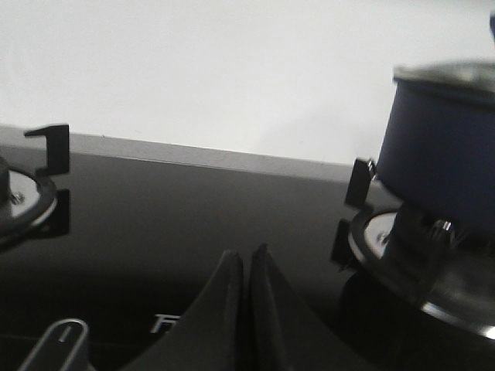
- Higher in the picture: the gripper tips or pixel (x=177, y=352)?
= the gripper tips
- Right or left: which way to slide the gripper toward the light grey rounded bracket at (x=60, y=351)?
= left
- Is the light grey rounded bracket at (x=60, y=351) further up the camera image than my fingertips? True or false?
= false
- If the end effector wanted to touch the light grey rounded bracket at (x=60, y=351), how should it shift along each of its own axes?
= 71 millimeters left; 45 millimeters down; 17 millimeters forward
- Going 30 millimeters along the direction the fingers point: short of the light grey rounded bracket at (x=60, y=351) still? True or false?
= false
